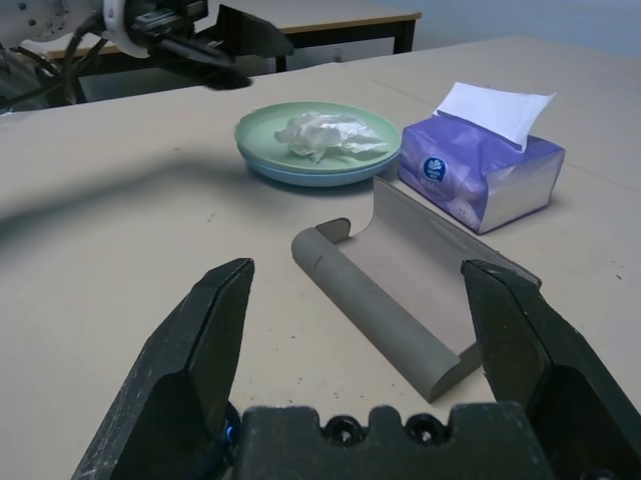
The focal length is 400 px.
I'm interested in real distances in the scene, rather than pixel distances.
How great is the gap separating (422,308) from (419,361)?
5.7 cm

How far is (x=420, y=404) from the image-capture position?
217 millimetres

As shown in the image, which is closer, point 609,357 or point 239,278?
point 239,278

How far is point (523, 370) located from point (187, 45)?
0.30m

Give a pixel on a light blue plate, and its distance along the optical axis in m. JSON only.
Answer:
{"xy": [301, 177], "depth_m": 0.379}

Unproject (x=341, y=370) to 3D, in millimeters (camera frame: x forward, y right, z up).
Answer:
(234, 14, -80)

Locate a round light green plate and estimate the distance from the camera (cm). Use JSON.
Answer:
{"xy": [262, 124], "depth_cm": 48.5}

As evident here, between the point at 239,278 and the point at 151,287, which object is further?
the point at 151,287

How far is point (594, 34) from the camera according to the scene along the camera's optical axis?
4.293ft

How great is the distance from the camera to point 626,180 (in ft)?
1.40

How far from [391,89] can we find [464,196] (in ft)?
1.33

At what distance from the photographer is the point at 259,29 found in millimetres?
320

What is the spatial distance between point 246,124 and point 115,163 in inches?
6.10

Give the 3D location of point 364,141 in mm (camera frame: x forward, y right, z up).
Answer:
(435, 51, 105)

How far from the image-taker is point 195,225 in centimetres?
34.8

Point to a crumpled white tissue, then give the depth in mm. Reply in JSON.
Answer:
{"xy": [323, 133], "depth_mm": 422}

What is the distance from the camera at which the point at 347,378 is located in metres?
0.23

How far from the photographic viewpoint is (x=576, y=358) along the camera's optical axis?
77 mm

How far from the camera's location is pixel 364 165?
0.38 metres
